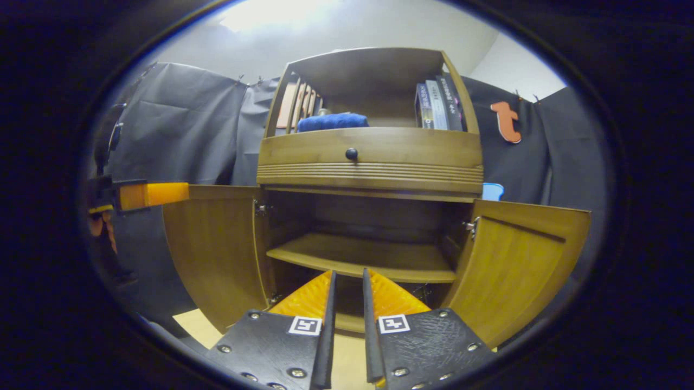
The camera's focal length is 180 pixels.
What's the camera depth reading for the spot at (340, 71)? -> Its depth is about 0.557 m.
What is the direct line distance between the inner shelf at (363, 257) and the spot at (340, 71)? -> Close to 0.820 m.
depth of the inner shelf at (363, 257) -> The camera is 0.473 m from the inner shelf at (363, 257).
